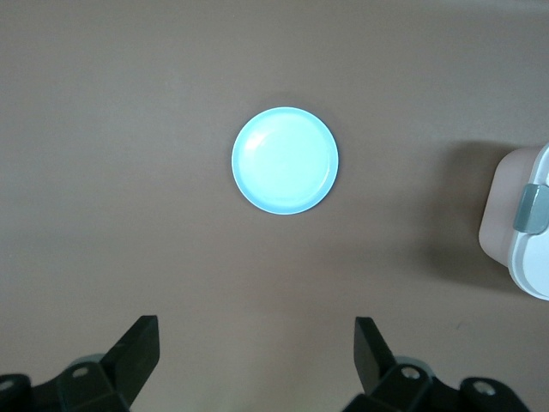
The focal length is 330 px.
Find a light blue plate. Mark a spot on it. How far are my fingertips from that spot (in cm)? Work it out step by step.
Where the fingertips would meet: pixel (256, 335), depth ≈ 16.4 cm
Light blue plate: pixel (285, 160), depth ≈ 59.1 cm
Forward = object depth − fingertip depth = 59.1 − 16.4 = 42.7 cm
Right of the fingertips ≈ 2.4 cm
Down from the fingertips ≈ -14.9 cm
Straight-line distance = √(forward² + right² + down²) = √(42.7² + 2.4² + (-14.9)²) = 45.3 cm
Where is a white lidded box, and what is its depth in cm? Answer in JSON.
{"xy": [527, 223], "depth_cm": 43.4}
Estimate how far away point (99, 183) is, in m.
0.621
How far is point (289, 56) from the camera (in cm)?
57.1
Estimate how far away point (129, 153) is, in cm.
61.0
